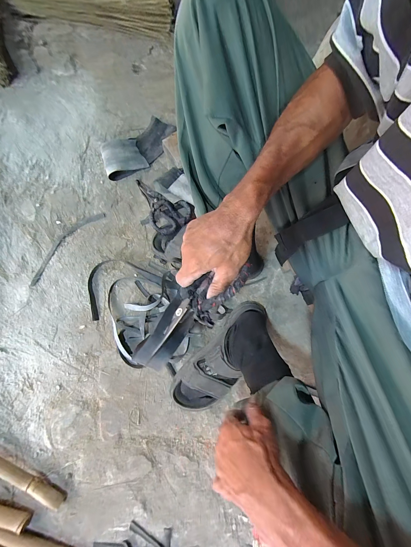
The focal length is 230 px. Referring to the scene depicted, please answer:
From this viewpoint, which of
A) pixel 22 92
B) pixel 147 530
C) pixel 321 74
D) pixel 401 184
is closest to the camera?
pixel 401 184

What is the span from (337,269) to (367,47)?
249 millimetres

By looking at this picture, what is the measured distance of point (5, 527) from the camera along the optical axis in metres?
0.509

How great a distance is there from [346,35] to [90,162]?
690 mm

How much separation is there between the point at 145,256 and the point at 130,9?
94.7cm

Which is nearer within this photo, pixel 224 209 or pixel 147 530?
pixel 224 209

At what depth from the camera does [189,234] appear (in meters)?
0.316

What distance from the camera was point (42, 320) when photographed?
60.5cm

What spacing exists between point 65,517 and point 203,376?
0.457 meters

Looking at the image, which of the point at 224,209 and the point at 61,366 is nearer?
the point at 224,209

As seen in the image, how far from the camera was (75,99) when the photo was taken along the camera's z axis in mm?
779

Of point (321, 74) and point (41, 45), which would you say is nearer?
point (321, 74)

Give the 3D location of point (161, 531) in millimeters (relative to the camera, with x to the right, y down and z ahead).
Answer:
(-99, 583, 519)

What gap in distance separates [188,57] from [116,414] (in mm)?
696

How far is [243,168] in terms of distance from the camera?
0.383 metres

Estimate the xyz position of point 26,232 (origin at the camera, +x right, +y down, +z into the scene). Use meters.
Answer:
(-0.520, -0.119, 0.666)

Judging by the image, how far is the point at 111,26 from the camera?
85.5 cm

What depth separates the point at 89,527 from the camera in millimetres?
520

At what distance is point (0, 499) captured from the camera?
0.538m

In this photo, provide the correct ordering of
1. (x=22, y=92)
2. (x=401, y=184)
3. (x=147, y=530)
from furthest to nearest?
(x=22, y=92) → (x=147, y=530) → (x=401, y=184)

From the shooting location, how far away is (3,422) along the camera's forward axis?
0.569m

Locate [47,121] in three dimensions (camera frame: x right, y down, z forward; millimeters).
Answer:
(-516, -497, 750)

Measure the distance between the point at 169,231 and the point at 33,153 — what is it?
52.9cm
